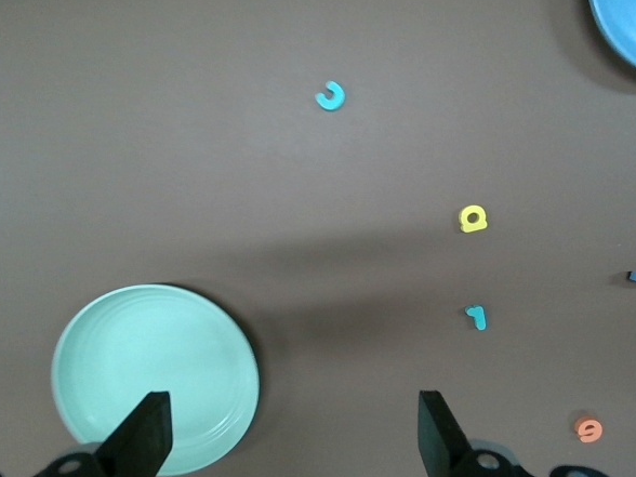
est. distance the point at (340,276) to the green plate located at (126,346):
23 cm.
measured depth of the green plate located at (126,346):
42 cm.
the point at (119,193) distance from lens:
40 cm.
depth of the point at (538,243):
41 cm.
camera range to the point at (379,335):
42 cm.
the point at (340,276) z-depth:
41 cm.
